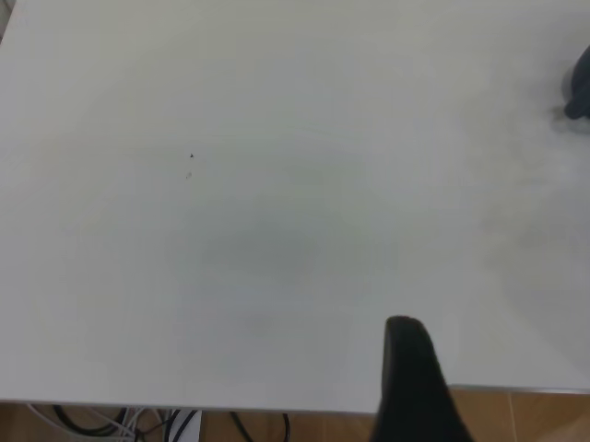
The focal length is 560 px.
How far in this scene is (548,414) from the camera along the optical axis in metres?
1.48

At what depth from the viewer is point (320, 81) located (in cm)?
60.6

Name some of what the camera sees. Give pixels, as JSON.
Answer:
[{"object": "cup", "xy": [579, 88]}]

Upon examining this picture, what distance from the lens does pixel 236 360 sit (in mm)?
477

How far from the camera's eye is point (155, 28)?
2.078 feet

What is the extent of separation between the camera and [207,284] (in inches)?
19.92

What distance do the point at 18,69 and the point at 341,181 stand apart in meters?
0.36

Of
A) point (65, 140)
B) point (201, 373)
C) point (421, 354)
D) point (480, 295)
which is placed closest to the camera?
point (421, 354)

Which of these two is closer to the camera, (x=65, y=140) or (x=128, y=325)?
(x=128, y=325)

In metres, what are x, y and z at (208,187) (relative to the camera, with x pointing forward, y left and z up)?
(0.548, 0.090, 0.039)

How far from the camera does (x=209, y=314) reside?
494mm

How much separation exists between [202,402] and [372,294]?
0.565ft

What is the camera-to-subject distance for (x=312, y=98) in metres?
0.60

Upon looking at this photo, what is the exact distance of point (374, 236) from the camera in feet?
1.74

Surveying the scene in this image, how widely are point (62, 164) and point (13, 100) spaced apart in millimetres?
99

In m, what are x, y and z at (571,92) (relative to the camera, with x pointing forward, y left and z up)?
(0.605, -0.286, 0.144)

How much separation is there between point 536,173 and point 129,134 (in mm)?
407

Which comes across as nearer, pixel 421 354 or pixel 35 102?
pixel 421 354
